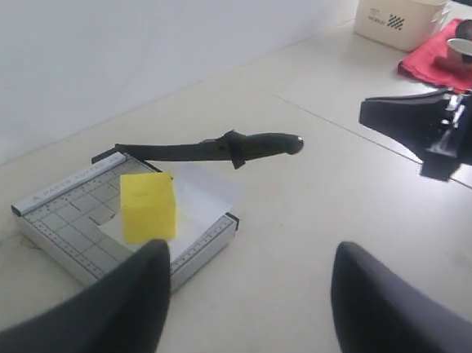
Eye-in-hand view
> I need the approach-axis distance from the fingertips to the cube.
12.3in ahead.
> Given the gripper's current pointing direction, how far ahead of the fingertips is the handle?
The handle is 12.5in ahead.
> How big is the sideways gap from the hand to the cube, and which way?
About 4.6in left, I think.
